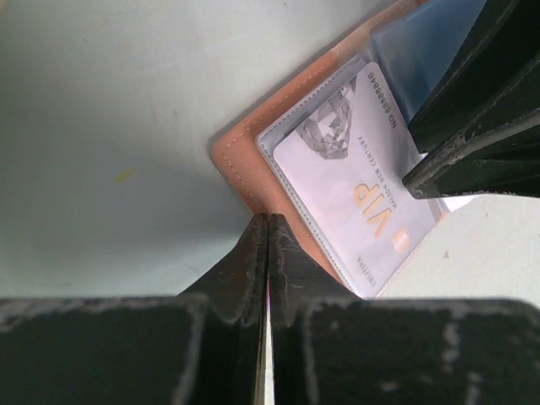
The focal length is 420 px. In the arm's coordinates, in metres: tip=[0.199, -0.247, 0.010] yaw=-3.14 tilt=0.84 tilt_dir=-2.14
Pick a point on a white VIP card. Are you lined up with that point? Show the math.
White VIP card: at (347, 154)
Where the gripper would land if lowered vertically: (260, 219)
Offset right in the picture ≈ 0.031 m
Offset up in the picture ≈ 0.023 m
Picture right, in the arm's axes = (cos(yaw), sin(yaw)) = (cos(-3.14), sin(-3.14)) = (-1.000, -0.002)
Picture up, in the arm's axes = (-sin(yaw), cos(yaw)) = (0.002, -1.000)
Move = offset right × picture right + offset up × picture up = 0.031 × (-1.000, -0.002) + 0.023 × (0.002, -1.000) = (-0.031, -0.023) m
Target = tip + move = (0.199, -0.247) + (-0.031, -0.023) = (0.168, -0.270) m
Distance to move = √((-0.031)² + (-0.023)²) = 0.039 m
Lined up (within 0.02 m)? 0.039 ≥ 0.02, so no
